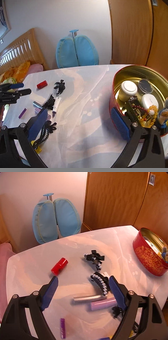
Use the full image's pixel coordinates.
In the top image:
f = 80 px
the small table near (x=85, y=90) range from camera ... 30.8 cm.
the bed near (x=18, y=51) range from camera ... 92.0 cm.
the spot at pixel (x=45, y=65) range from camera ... 114.3 cm.
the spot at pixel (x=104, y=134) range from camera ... 18.5 cm.
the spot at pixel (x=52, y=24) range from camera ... 76.2 cm.
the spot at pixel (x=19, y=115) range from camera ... 24.2 cm.
